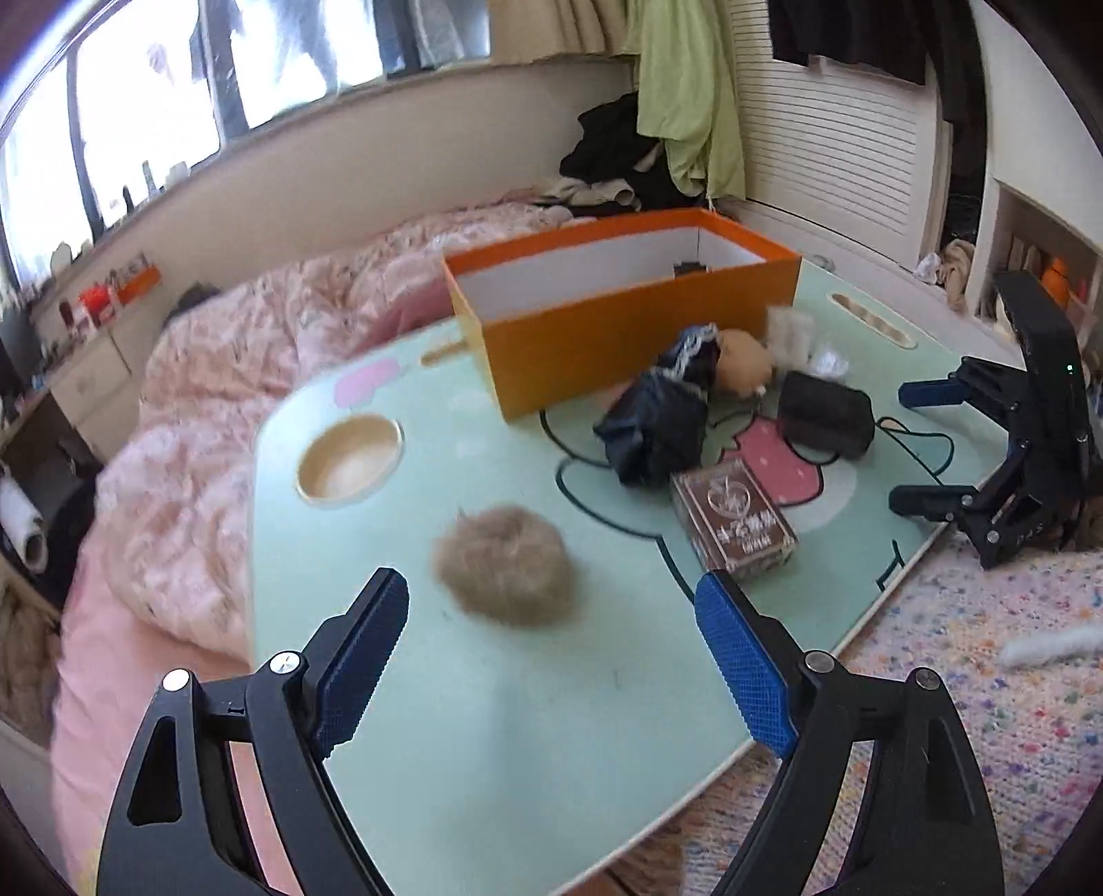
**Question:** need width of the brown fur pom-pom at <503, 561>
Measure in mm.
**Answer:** About 55 millimetres.

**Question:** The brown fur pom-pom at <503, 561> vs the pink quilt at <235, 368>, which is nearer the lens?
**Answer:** The brown fur pom-pom.

